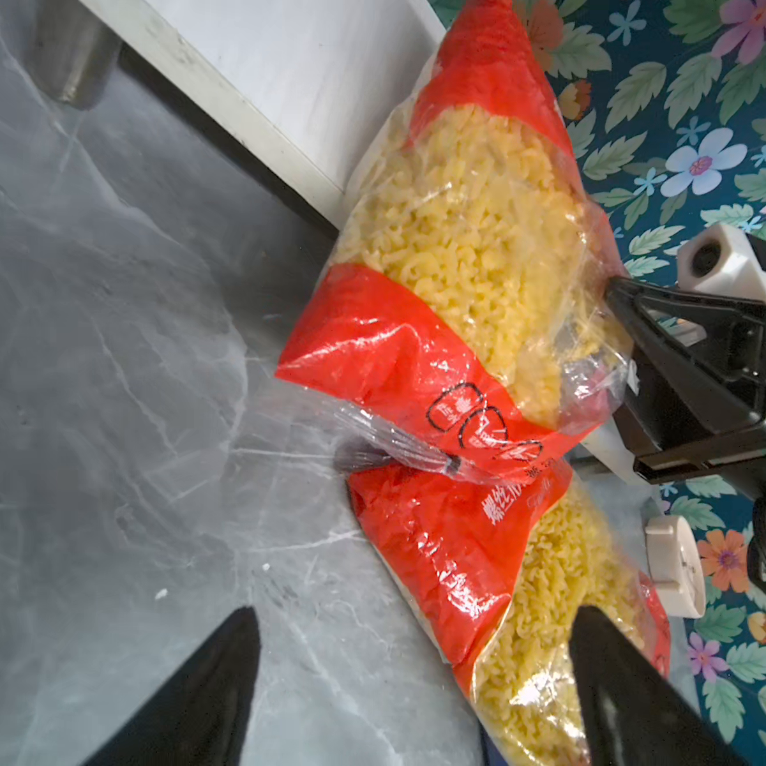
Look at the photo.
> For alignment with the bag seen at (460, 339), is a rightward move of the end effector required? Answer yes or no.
yes
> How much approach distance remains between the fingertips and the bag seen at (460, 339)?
7.8 cm
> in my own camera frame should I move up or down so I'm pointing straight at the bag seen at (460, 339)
up
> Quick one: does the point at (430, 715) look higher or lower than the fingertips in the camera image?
lower
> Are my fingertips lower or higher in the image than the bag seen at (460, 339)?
lower
